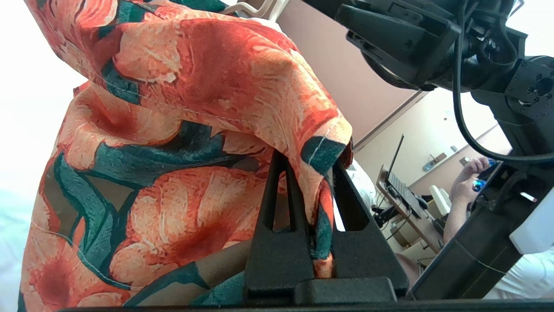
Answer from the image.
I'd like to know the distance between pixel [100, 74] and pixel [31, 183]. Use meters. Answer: 0.340
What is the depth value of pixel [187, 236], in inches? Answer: 5.4
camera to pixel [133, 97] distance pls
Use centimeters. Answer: 14.6
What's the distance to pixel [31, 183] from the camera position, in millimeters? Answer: 379
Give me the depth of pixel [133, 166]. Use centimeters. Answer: 14.4
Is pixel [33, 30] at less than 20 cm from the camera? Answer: No
